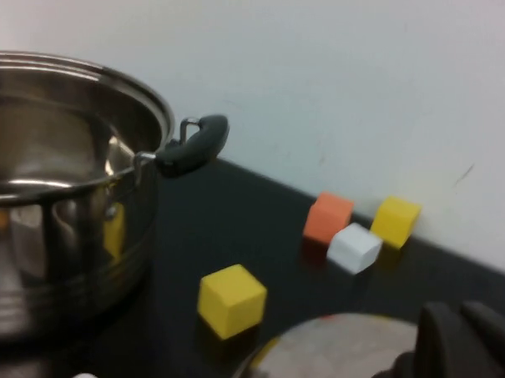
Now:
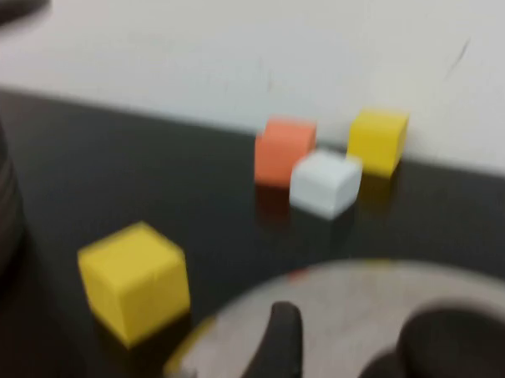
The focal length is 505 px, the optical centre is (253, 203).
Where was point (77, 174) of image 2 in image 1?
[177, 207]
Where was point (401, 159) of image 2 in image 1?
[410, 237]
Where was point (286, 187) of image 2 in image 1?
[326, 245]
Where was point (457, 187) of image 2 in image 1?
[447, 266]
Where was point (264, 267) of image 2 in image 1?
[307, 303]
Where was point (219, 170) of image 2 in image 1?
[278, 222]
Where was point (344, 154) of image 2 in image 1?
[369, 227]
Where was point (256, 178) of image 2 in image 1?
[305, 233]
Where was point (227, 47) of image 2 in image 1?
[296, 129]
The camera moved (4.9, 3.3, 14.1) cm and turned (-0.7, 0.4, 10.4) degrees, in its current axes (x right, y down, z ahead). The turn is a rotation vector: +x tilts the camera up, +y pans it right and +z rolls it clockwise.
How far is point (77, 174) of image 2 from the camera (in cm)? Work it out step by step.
In image 1: (177, 207)
Lens distortion: small
Corrected for the turn = (177, 207) rotated by (0.7, -0.4, -10.4) degrees = (175, 215)
Disparity in x = 175 - 77 = 98 px
Pixels from centre = 175 - 253 = -78 px
Depth = (focal length * move right - pixels from centre * move ahead) / disparity = (505 * 4.9 - (-78) * 14.1) / 98 = (2474.5 - (-1099.8)) / 98 = 3574.3 / 98 = 36.5 cm
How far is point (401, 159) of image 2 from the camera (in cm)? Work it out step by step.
In image 1: (410, 237)
Lens distortion: small
Corrected for the turn = (410, 237) rotated by (0.7, -0.4, -10.4) degrees = (409, 202)
Disparity in y = 202 - 159 = 43 px
Pixels from centre = 202 - 203 = -1 px
Depth = (focal length * move down - pixels from centre * move ahead) / disparity = (505 * 3.3 - (-1) * 14.1) / 43 = (1666.5 - (-14.1)) / 43 = 1680.6 / 43 = 39.1 cm
